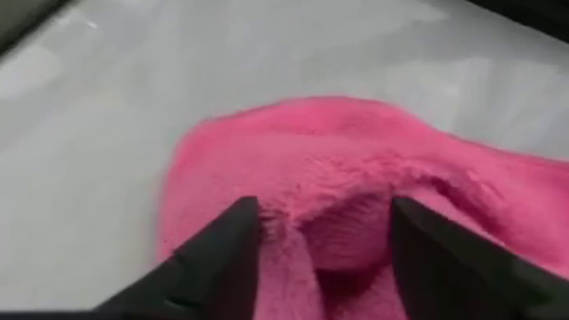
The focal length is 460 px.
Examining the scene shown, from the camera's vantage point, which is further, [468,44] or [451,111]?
[468,44]

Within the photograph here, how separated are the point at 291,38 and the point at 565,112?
14.5 centimetres

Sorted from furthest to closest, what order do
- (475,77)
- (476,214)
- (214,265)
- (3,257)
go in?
(475,77)
(3,257)
(476,214)
(214,265)

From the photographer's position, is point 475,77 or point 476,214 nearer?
point 476,214

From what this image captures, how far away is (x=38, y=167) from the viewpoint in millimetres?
177

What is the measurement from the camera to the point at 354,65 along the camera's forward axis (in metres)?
0.227

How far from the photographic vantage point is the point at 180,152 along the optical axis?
18.3 centimetres

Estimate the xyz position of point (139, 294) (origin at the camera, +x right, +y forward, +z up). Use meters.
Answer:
(-0.020, 0.062, -0.018)

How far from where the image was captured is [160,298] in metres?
0.061

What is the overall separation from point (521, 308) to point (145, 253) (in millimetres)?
135

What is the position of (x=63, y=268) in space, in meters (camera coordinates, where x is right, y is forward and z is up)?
(-0.077, 0.160, -0.038)

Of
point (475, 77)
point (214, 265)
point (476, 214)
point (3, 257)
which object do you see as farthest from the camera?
point (475, 77)

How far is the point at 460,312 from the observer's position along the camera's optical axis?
0.235ft

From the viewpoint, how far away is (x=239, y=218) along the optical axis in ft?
0.304

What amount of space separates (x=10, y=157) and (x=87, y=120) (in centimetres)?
3.2

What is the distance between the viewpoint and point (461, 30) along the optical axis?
0.252m

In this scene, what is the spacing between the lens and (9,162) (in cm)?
17.6

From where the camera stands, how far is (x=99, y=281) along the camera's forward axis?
0.159 metres

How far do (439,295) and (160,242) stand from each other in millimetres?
113

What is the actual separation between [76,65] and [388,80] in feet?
0.484

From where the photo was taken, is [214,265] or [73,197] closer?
[214,265]

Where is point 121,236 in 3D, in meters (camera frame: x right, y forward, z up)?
(-0.060, 0.168, -0.028)

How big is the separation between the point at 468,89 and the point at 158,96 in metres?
0.152
